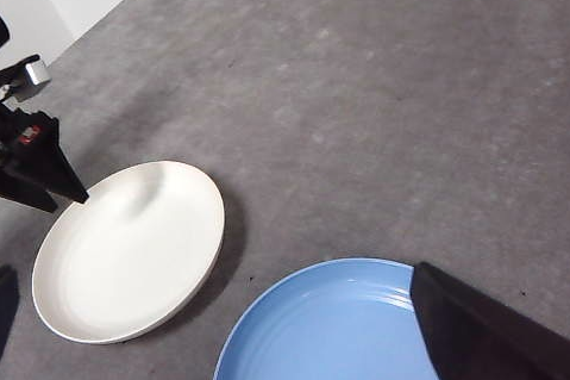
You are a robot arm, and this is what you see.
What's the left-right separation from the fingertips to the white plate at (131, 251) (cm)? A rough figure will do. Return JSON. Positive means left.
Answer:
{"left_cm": 8}
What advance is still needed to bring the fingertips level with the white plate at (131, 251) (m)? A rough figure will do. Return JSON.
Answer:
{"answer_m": 0.35}
